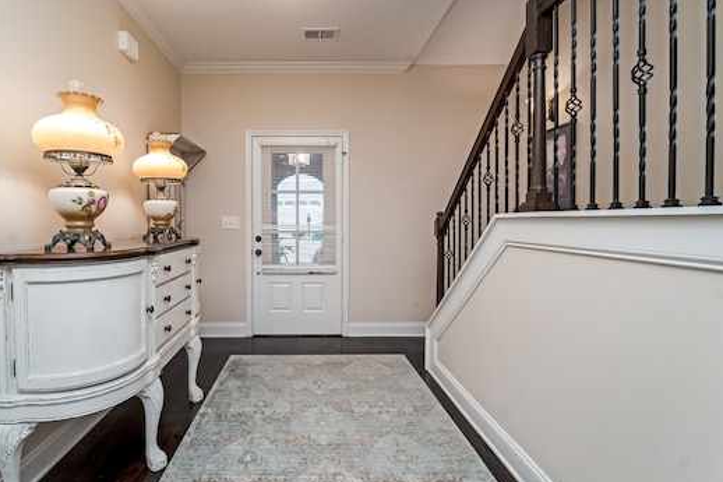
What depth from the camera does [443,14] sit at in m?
2.88

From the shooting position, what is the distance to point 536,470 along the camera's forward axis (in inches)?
66.8

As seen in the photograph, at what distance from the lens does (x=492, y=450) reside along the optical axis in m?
2.03

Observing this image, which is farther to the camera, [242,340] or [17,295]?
[242,340]

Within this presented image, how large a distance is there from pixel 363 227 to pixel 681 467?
2.99m

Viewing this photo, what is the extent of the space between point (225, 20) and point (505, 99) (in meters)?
2.15

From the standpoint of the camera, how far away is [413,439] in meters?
2.08

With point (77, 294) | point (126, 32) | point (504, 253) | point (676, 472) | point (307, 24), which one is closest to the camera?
point (676, 472)

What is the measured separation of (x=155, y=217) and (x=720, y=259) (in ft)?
7.97

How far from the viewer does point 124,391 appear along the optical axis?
1.51 metres

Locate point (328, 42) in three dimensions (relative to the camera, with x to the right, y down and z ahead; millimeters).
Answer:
(-297, -1737, 3232)

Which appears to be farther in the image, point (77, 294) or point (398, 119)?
point (398, 119)

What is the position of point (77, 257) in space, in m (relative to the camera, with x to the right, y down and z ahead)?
(-1.05, 0.06, 1.31)

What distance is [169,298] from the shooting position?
1940mm

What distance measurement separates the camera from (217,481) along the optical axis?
1678 mm

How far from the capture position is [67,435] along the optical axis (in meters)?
1.84

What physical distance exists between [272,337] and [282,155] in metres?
1.85

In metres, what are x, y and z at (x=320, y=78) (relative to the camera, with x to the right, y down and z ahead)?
(-0.43, -1.63, 3.72)

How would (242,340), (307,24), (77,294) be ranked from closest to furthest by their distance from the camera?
1. (77,294)
2. (307,24)
3. (242,340)

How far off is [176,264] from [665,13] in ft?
10.7

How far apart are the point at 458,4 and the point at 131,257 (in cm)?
326

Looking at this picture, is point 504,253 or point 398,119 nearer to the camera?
point 504,253

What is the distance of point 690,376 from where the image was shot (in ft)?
3.53
